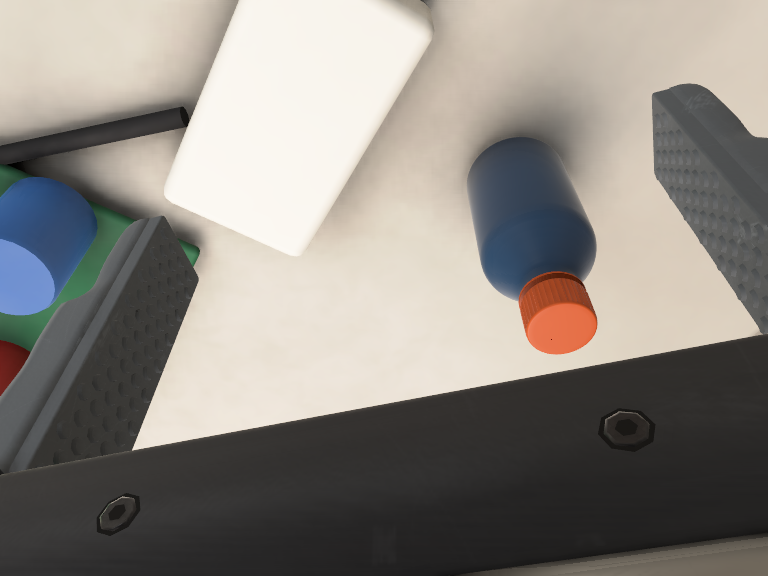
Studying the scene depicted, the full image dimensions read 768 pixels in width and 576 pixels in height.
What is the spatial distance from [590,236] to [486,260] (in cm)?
5.3

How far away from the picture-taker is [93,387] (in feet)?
0.38

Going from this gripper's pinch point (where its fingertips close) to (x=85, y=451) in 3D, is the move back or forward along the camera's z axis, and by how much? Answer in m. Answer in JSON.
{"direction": "back", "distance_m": 0.041}

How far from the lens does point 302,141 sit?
34.9cm

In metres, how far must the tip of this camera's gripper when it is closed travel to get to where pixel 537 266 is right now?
0.18

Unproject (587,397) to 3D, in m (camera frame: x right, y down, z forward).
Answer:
(0.019, 0.010, 0.062)

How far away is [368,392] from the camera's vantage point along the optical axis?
52.4 cm

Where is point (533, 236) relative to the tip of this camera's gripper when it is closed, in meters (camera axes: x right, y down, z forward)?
(0.068, -0.003, 0.166)

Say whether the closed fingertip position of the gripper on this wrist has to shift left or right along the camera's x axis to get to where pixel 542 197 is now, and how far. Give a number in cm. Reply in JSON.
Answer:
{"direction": "right", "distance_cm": 7.5}

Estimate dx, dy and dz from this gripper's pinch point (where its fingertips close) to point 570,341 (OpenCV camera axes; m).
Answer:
(0.081, 0.046, 0.148)

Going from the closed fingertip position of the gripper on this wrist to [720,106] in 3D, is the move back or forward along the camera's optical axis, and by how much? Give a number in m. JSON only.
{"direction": "back", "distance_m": 0.028}

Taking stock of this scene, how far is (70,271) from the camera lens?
1.238 feet

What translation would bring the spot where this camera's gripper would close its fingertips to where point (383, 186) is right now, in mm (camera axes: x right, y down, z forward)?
(-5, -42, 259)

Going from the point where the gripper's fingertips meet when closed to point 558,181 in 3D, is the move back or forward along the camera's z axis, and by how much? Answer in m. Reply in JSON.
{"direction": "forward", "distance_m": 0.196}

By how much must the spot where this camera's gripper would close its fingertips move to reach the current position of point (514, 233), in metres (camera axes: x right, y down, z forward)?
(0.060, -0.005, 0.171)

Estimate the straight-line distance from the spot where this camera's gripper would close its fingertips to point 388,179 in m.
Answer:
0.26

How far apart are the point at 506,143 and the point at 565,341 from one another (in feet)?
0.45

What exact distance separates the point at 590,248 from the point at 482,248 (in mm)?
53

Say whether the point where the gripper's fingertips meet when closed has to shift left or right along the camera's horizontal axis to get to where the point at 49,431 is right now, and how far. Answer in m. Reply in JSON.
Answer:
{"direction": "left", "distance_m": 0.057}

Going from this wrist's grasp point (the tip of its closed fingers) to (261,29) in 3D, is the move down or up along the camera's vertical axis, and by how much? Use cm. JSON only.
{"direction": "up", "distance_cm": 10.2}
